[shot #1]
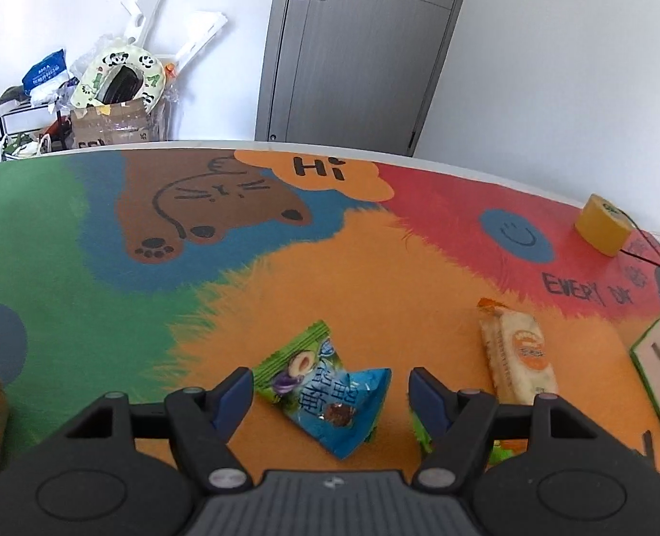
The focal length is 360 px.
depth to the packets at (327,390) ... 153 millimetres
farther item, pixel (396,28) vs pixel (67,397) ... Pixel (396,28)
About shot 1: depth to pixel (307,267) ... 244 millimetres
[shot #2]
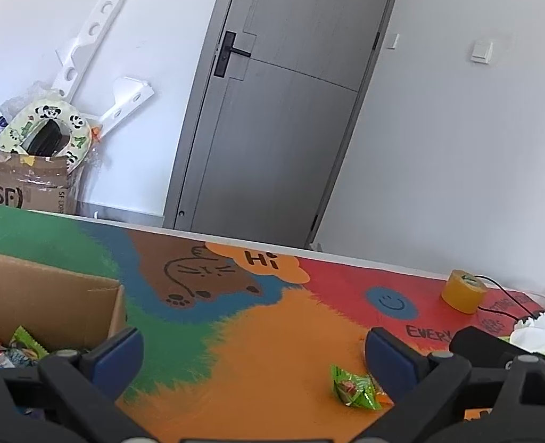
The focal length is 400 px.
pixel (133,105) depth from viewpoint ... 1683 millimetres
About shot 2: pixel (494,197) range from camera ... 1081 millimetres
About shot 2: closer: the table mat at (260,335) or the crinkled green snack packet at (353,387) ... The crinkled green snack packet
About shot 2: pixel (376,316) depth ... 553 millimetres
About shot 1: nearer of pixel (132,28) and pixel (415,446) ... Pixel (415,446)
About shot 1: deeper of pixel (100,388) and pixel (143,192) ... Pixel (143,192)
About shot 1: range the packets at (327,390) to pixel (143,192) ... 237 millimetres
